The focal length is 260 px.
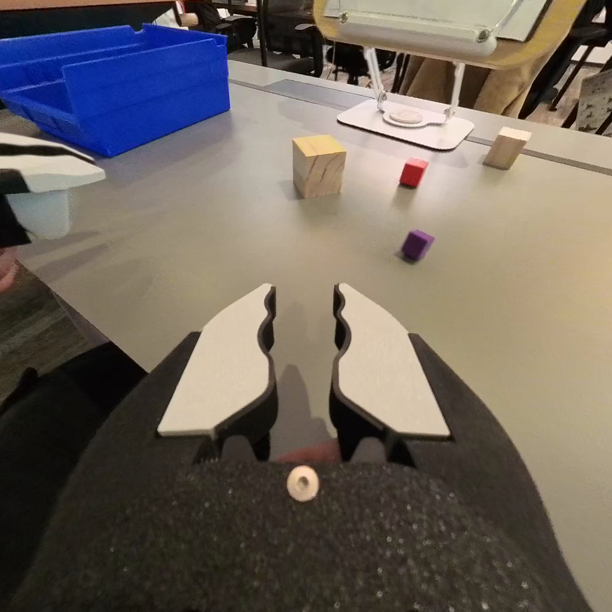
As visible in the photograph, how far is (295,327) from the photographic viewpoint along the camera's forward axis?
0.684 ft

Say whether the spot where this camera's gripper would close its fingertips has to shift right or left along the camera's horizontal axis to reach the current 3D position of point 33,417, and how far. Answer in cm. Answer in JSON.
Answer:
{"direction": "left", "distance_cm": 29.1}

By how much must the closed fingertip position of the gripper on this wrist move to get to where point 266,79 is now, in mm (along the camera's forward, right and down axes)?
(516, -101, -572)

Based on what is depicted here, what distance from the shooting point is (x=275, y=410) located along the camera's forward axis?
77 millimetres

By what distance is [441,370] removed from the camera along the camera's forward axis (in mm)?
78

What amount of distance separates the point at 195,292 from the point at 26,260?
0.570ft

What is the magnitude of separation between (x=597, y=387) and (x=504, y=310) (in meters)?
0.076

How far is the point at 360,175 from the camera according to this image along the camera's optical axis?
36.5 cm

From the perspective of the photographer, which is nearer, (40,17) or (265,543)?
(265,543)

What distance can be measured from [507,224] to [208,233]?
1.123 ft

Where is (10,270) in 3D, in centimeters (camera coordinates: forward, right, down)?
(22.5, -25.9, -3.1)

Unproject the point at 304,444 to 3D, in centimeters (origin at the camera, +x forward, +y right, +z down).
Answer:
(15.7, -0.1, 8.5)

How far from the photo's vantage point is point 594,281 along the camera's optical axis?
0.247 metres

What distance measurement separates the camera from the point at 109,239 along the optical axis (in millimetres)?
269

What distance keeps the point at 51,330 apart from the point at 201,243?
3.930 feet

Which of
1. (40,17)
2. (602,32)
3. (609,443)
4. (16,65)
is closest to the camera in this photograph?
(609,443)

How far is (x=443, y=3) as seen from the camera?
0.321m

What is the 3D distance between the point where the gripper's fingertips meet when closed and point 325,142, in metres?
0.249

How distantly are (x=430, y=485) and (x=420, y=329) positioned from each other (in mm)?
176

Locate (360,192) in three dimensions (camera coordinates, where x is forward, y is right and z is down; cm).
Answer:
(33.7, 7.2, -14.9)

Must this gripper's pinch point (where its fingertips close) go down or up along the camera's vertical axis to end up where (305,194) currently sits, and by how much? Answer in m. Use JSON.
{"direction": "up", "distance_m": 0.130}

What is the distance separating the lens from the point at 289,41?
5.723 feet

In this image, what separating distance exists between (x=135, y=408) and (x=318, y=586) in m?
0.056

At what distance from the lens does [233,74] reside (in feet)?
2.240

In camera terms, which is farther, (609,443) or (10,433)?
(10,433)

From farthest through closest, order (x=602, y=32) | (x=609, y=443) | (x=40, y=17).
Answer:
(x=602, y=32)
(x=40, y=17)
(x=609, y=443)

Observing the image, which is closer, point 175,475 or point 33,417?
point 175,475
